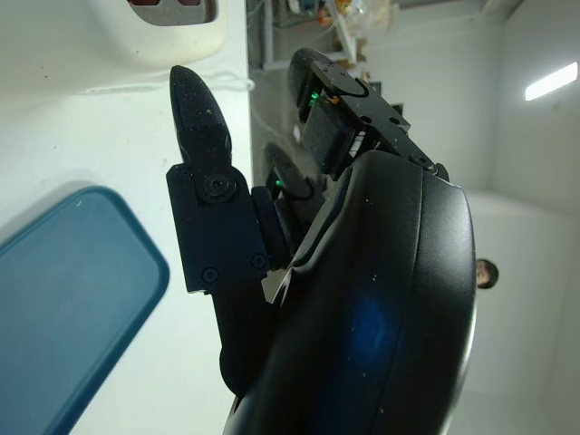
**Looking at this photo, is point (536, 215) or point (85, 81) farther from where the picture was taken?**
Point (536, 215)

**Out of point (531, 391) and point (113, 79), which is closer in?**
Point (113, 79)

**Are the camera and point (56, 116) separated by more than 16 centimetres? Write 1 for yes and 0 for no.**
1

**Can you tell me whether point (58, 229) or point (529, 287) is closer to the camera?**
Point (58, 229)

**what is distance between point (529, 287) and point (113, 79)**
353.3 centimetres

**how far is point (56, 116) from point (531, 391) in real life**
412.9 centimetres

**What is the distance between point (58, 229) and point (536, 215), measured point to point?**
337.1 centimetres

